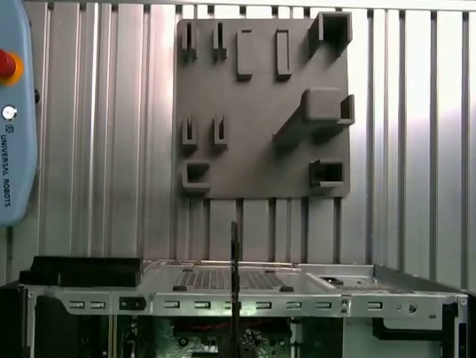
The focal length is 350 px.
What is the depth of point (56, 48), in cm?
42.7
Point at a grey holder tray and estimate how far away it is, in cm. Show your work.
Location: (265, 105)
Edges: (263, 20), (266, 197)
Span in the image = √((266 - 263)² + (197 - 20)²) = 177 px
True span ≈ 21.6 cm
Distance from the camera = focal length × true span / span in the image = 350 × 21.6 / 177 = 42.7 cm
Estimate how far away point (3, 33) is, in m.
0.386
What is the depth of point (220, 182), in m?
0.421
